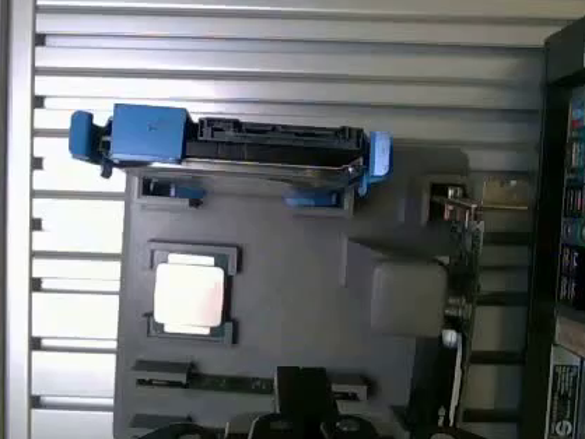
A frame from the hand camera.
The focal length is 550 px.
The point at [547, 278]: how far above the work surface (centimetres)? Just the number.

1.9

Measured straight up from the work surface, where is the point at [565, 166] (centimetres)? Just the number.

2.3

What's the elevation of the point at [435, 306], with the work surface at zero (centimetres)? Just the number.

14.7

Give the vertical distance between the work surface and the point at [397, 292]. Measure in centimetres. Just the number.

14.6

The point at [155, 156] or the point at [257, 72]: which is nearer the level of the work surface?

point at [257, 72]

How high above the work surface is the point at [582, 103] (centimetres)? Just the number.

3.6

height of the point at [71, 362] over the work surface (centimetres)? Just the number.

0.0

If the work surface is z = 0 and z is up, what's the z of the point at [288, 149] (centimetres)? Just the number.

15.7

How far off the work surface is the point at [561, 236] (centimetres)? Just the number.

2.1

